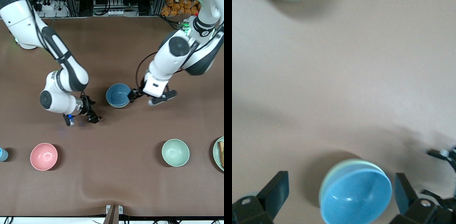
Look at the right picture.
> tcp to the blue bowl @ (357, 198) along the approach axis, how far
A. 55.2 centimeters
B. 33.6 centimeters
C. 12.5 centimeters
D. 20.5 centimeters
D
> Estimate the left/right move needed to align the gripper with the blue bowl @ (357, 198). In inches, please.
right by 0.7 inches
